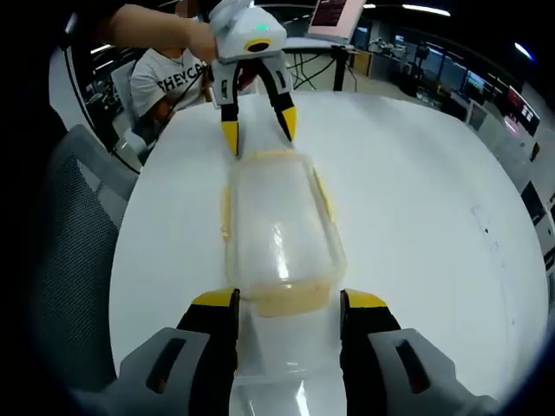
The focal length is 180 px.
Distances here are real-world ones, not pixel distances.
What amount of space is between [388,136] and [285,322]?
0.359 m

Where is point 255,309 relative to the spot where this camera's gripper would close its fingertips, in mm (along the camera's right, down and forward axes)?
(-37, 31, 16)

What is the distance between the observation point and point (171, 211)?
20.4 cm

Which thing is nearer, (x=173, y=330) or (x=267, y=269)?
(x=173, y=330)

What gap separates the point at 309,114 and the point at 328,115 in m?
0.040

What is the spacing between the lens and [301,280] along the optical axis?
0.520 ft

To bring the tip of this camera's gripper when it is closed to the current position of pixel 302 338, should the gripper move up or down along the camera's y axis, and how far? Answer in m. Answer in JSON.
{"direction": "down", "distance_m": 0.052}

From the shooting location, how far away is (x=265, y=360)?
0.382 ft

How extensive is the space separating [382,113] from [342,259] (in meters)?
0.406

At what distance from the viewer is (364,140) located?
0.285 meters

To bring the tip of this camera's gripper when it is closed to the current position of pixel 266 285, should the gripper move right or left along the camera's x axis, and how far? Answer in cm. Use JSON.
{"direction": "left", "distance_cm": 2.8}

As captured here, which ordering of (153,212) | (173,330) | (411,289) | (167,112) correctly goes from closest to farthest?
(173,330) < (411,289) < (153,212) < (167,112)

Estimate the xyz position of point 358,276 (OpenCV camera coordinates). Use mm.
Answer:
(70, 63, 158)

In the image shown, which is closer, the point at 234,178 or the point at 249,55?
the point at 249,55

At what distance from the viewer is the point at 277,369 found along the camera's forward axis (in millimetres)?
112

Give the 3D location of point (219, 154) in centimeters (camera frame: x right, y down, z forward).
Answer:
(-10.0, -8.7, 26.3)

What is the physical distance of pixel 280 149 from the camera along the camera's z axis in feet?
0.869

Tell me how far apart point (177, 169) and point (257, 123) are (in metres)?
0.167

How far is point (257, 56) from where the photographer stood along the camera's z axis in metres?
0.162

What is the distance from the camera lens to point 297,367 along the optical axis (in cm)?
11.2

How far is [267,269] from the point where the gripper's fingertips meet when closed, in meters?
0.046

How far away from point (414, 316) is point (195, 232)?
0.251 meters

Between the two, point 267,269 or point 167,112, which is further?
point 167,112

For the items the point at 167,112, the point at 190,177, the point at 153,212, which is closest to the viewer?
the point at 153,212

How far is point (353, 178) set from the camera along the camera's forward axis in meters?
0.231

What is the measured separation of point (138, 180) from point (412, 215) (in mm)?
423

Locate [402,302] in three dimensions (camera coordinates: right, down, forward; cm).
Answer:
(11.7, 9.0, 13.9)
